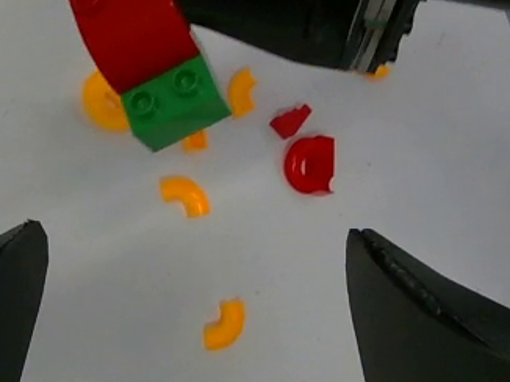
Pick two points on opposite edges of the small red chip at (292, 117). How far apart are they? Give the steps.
Physical size ≈ 3.5 cm
Edges: (277, 133), (306, 104)
Size in pixels = √((306 - 277)² + (133 - 104)²) = 41 px
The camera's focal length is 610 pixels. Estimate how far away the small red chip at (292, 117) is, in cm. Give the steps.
Depth = focal length × physical size / size in pixels = 610 × 3.5 / 41 = 52.1 cm
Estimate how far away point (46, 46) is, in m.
0.433
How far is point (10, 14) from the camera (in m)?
0.425
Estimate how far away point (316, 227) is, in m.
0.513
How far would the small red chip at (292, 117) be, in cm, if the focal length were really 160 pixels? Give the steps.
Depth = focal length × physical size / size in pixels = 160 × 3.5 / 41 = 13.7 cm
